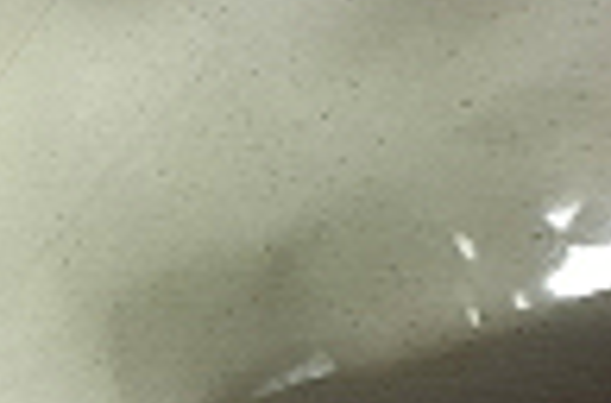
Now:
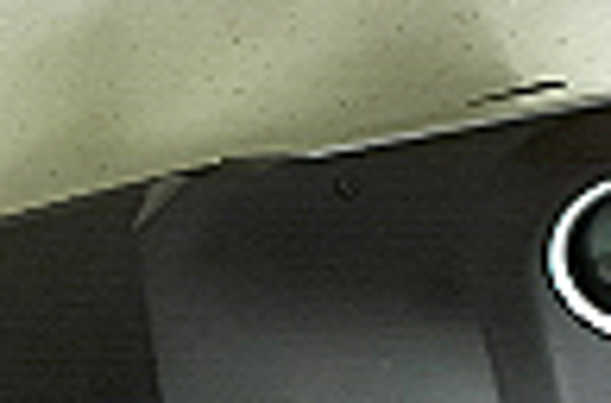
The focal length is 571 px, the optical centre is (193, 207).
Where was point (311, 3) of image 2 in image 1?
[414, 170]
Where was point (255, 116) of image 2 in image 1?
[390, 270]
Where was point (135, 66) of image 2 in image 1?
[276, 243]
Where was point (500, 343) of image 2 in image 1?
out of view
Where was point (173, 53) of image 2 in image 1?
[305, 228]
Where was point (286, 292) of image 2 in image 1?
out of view
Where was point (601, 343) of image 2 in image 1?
out of view
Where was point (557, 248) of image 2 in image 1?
out of view
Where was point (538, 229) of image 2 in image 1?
out of view
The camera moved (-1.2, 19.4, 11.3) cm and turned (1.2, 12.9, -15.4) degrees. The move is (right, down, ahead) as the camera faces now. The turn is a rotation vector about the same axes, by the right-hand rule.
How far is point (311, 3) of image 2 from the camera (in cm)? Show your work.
Match in image 1: (414, 170)
Lens distortion: small
Corrected for the turn = (414, 170) rotated by (-1.2, -12.9, 15.4) degrees = (277, 224)
Disparity in y = 224 - 3 = 221 px
Pixels from centre = 224 - 207 = 17 px
Depth = (focal length * move down - pixels from centre * move ahead) / disparity = (571 * 19.4 - 17 * 11.3) / 221 = (11077.4 - 192.1) / 221 = 10885.3 / 221 = 49.3 cm
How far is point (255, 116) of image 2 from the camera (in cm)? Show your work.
Match in image 1: (390, 270)
Lens distortion: small
Corrected for the turn = (390, 270) rotated by (-1.2, -12.9, 15.4) degrees = (232, 310)
Disparity in y = 310 - 116 = 194 px
Pixels from centre = 310 - 207 = 103 px
Depth = (focal length * move down - pixels from centre * move ahead) / disparity = (571 * 19.4 - 103 * 11.3) / 194 = (11077.4 - 1163.9) / 194 = 9913.5 / 194 = 51.1 cm
